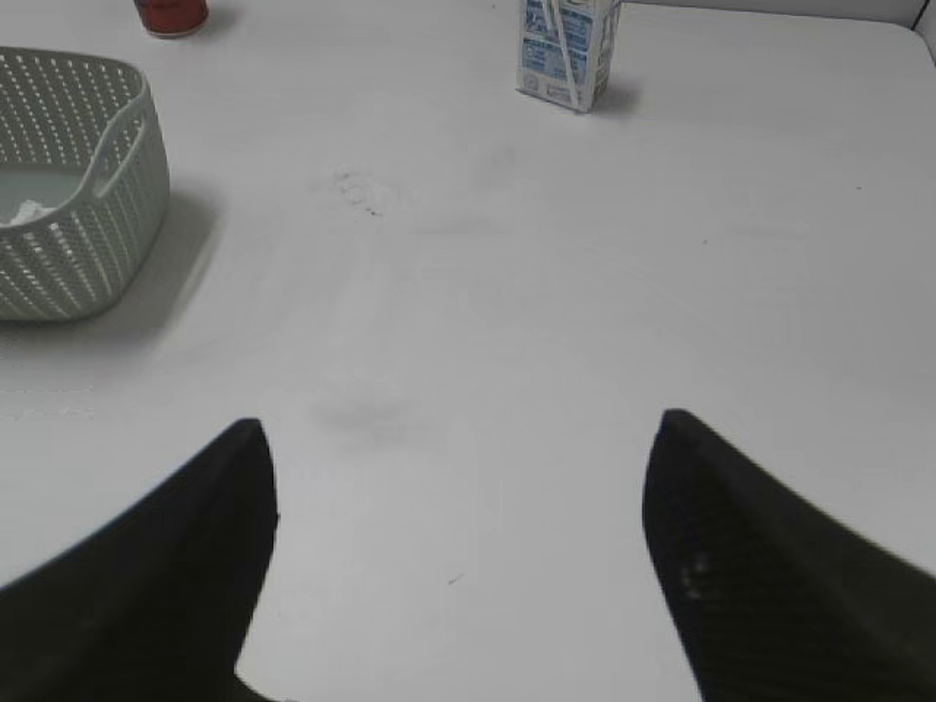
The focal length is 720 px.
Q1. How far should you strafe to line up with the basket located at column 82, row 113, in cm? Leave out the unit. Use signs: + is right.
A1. -23.4

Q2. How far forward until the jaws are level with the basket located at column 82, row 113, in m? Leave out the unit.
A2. 0.378

